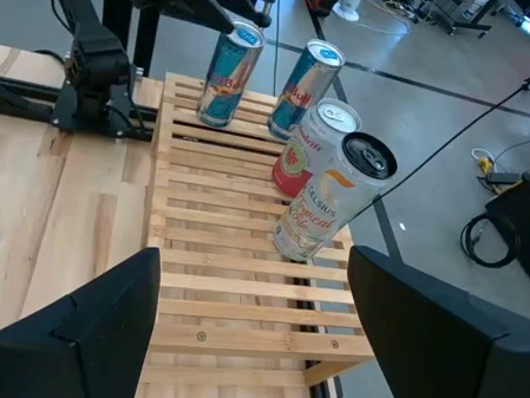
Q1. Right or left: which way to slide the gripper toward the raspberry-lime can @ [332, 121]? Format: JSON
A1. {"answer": "right"}

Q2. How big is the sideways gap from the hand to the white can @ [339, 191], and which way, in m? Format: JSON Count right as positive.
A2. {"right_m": 0.094}

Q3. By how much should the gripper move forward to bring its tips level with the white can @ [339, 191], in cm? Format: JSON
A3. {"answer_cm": 22.5}

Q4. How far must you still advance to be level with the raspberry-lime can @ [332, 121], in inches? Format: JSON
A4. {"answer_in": 12.6}

